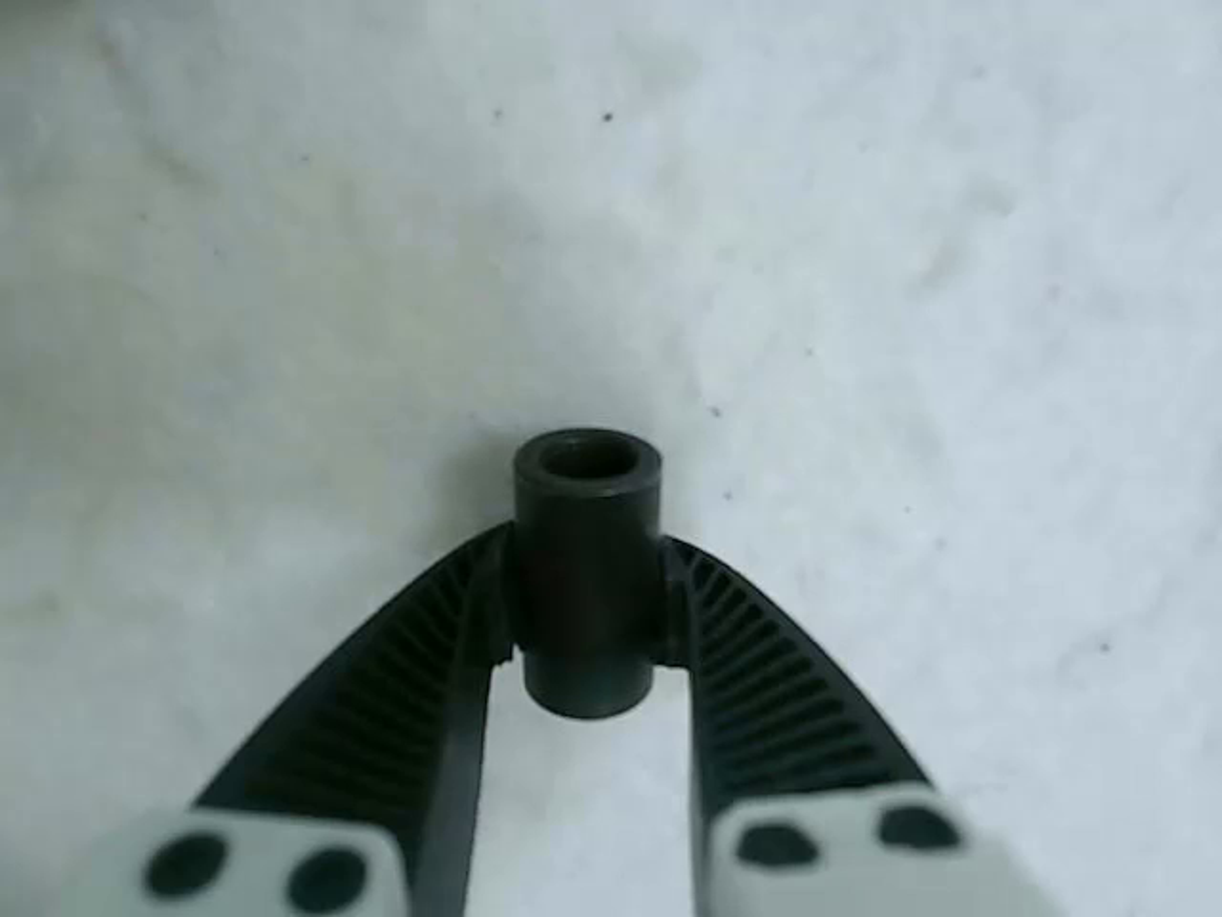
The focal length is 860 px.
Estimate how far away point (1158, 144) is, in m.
0.110
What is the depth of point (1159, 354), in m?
0.119
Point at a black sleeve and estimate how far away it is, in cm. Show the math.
Location: (587, 554)
Endpoints: (589, 428), (589, 719)
Size in pixels = 719 - 428 = 291 px
Physical size ≈ 4.0 cm
Distance = focal length × physical size / size in pixels = 860 × 4.0 / 291 = 11.8 cm
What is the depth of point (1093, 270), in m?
0.115
